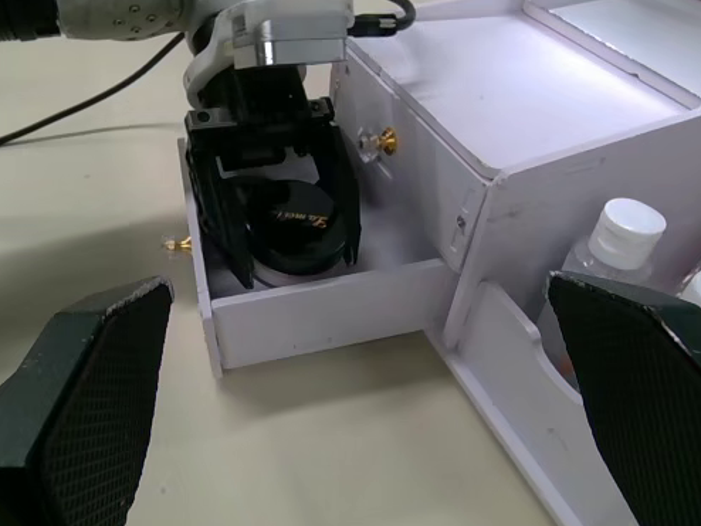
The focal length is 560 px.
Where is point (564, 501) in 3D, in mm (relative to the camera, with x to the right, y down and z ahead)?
(87, 98, 237)

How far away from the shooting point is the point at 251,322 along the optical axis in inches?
10.14

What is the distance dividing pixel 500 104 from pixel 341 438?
17.1 centimetres

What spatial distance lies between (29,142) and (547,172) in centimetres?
37.0

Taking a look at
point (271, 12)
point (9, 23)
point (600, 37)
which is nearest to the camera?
point (271, 12)

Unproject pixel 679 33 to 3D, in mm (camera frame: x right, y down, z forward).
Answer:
(188, -132, 323)

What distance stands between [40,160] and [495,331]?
335mm

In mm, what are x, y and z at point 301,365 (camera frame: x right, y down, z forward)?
(-25, 52, 287)

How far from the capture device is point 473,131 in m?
0.237

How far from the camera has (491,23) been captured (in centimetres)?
34.0

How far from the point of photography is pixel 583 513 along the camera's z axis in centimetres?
22.9

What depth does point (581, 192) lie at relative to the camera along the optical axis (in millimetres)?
248

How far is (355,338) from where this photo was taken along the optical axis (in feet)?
0.962

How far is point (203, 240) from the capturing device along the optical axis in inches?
11.98

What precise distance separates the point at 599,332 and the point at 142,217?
1.041ft

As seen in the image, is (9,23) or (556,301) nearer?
(556,301)

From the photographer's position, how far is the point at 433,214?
26.3cm

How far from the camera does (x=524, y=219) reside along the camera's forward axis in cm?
24.1

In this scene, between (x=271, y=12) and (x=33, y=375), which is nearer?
(x=33, y=375)

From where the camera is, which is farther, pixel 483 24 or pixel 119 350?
pixel 483 24

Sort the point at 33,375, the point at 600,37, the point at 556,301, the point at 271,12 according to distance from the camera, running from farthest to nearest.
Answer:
the point at 600,37, the point at 271,12, the point at 556,301, the point at 33,375

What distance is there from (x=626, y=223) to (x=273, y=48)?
15.2 cm

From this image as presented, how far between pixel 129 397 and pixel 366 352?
22.5 centimetres
